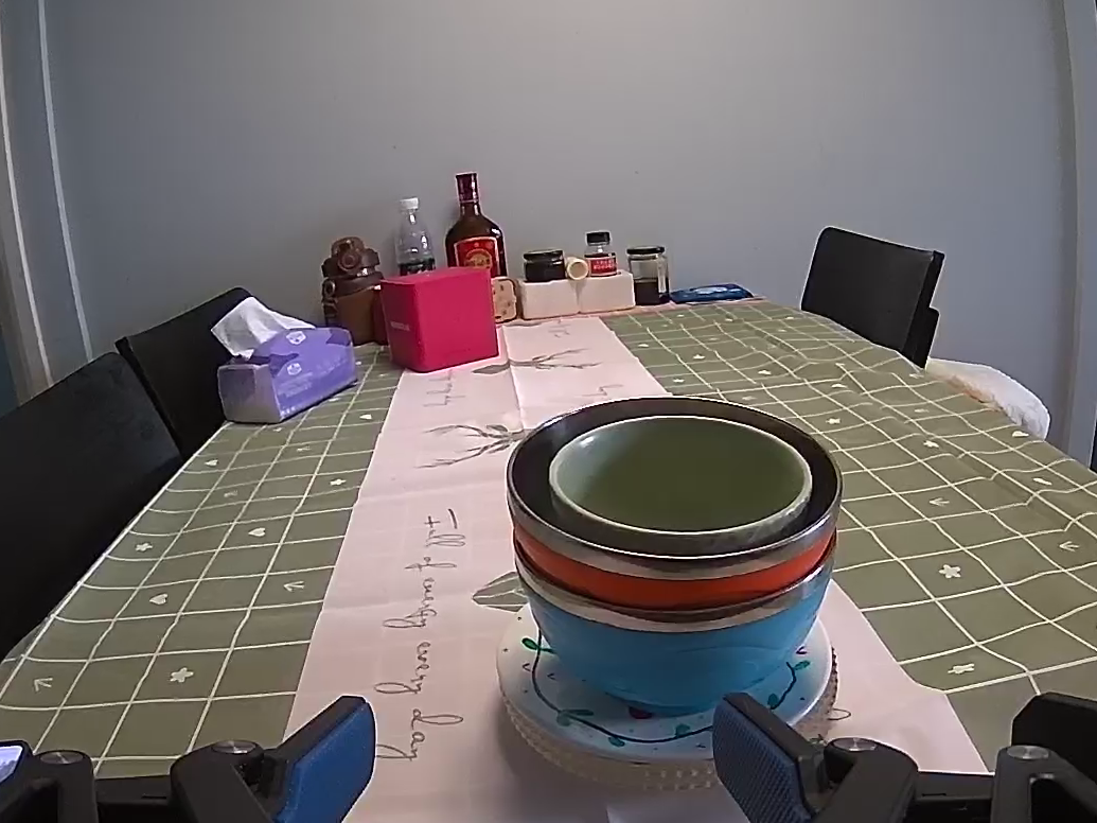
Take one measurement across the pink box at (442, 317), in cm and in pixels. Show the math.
Actual span ~ 14.6 cm
Opposite edges: (387, 328), (492, 309)
Span in the image = sqrt((492 - 387)**2 + (328 - 309)**2) = 107 px
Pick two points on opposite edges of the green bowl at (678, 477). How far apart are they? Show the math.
Actual span ~ 10.0 cm
Opposite edges: (550, 485), (811, 485)
Span in the image = 811 - 550 = 261 px
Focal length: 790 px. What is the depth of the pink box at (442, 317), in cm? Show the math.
Distance from the camera = focal length * actual span / span in the image = 790 * 14.6 / 107 = 107.8 cm
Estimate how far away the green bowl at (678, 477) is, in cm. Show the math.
Distance from the camera = focal length * actual span / span in the image = 790 * 10.0 / 261 = 30.3 cm
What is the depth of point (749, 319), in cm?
112.6
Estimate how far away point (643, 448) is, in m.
0.327
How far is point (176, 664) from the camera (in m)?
0.415
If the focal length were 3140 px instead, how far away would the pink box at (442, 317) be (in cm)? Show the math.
Distance from the camera = focal length * actual span / span in the image = 3140 * 14.6 / 107 = 428.4 cm
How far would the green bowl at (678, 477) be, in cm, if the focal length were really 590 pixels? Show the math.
Distance from the camera = focal length * actual span / span in the image = 590 * 10.0 / 261 = 22.6 cm
